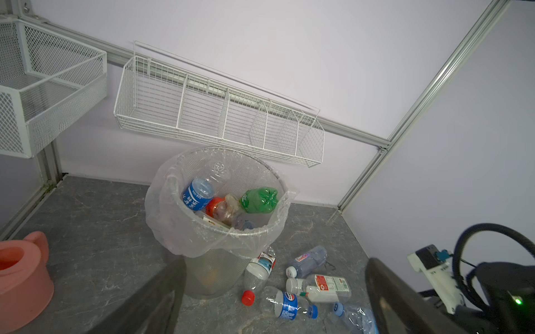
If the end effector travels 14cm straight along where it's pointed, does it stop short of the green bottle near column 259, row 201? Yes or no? yes
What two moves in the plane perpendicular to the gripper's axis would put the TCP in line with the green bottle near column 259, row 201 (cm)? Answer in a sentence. It's 2.3cm left and 18.7cm down.
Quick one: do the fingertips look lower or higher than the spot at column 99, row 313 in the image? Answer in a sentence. The fingertips are higher in the image.
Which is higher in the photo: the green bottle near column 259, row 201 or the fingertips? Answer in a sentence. The green bottle near column 259, row 201 is higher in the photo.
